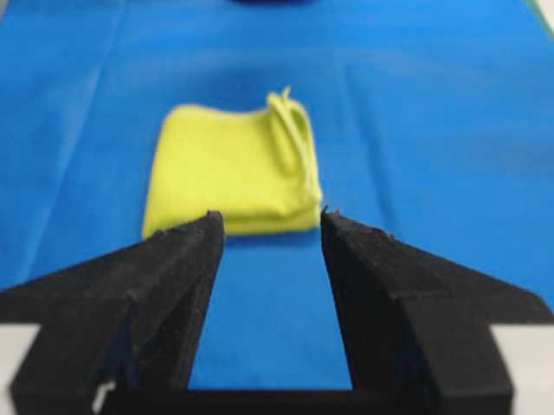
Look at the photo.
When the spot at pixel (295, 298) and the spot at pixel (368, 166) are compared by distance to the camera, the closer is the spot at pixel (295, 298).
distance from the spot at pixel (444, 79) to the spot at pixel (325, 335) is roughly 311 millimeters
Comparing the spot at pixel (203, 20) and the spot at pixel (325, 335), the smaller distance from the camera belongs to the spot at pixel (325, 335).
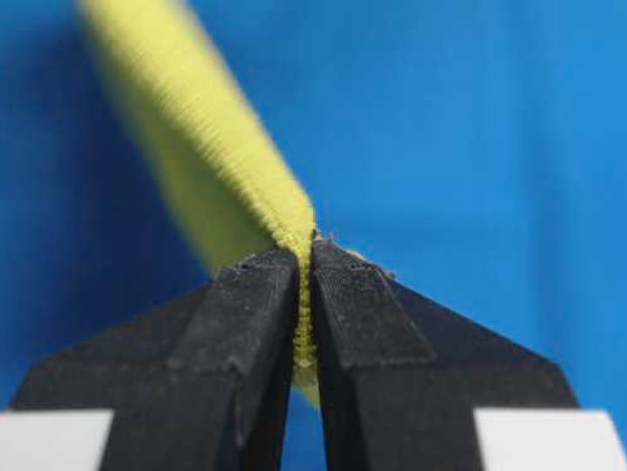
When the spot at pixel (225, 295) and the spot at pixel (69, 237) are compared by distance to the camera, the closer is the spot at pixel (225, 295).
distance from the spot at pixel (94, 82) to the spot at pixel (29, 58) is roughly 31 millimeters
